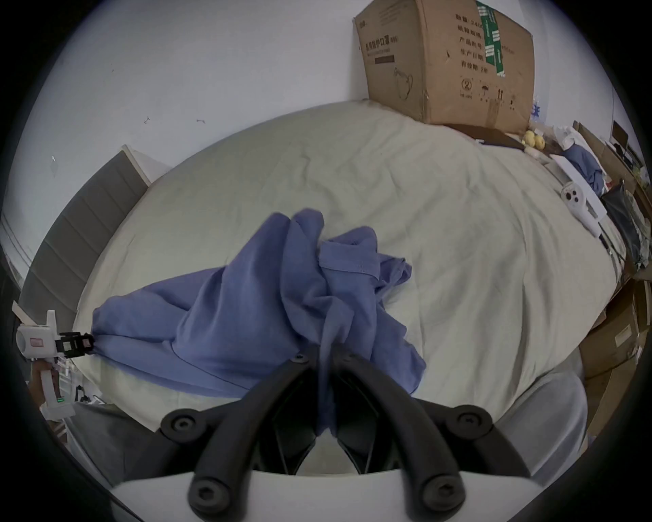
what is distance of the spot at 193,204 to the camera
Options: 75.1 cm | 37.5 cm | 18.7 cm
37.5 cm
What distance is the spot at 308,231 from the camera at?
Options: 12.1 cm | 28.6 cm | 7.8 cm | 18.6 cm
18.6 cm
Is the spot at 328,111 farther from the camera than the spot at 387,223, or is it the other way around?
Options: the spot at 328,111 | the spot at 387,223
the spot at 328,111
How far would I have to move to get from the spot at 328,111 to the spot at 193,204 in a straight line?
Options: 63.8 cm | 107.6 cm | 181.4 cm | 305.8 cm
63.8 cm
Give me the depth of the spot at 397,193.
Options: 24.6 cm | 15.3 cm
24.6 cm
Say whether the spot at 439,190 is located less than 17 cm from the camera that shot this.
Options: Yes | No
No
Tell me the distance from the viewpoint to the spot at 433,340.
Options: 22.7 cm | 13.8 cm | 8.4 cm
13.8 cm
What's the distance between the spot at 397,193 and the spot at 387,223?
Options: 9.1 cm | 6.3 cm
6.3 cm
